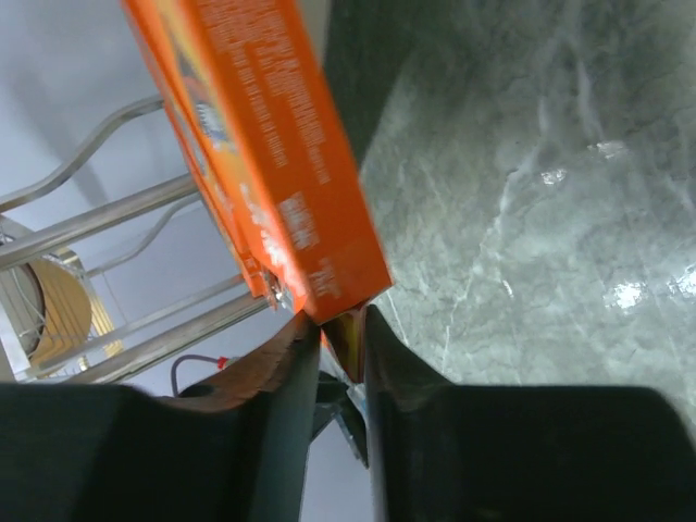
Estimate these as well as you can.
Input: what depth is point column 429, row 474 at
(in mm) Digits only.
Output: 42
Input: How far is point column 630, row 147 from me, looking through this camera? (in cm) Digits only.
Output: 11.2
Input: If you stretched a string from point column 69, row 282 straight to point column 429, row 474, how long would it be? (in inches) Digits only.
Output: 28.9
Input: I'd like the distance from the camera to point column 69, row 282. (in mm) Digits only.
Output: 632
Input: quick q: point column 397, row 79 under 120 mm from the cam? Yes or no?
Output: No.
